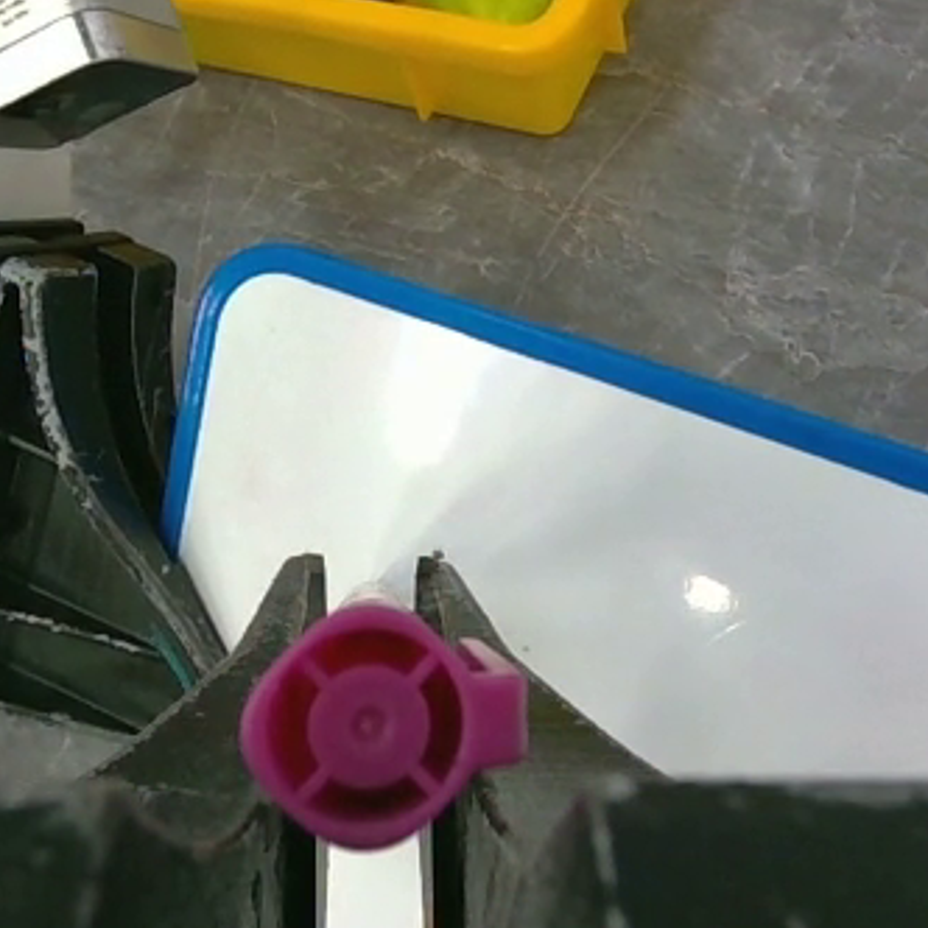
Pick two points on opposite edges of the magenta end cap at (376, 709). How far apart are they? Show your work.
Real size ~ 1.6 cm
Edges: (317, 623), (445, 807)
Size in the image = sqrt((445 - 317)**2 + (807 - 623)**2) = 224 px
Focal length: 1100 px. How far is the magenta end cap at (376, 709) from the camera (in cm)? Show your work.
Distance from the camera = focal length * real size / size in the image = 1100 * 1.6 / 224 = 7.9 cm
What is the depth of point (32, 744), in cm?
36.1
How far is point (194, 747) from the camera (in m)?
0.087
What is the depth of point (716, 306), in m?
0.354
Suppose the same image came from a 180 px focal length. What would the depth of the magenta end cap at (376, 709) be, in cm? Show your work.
Distance from the camera = focal length * real size / size in the image = 180 * 1.6 / 224 = 1.3 cm
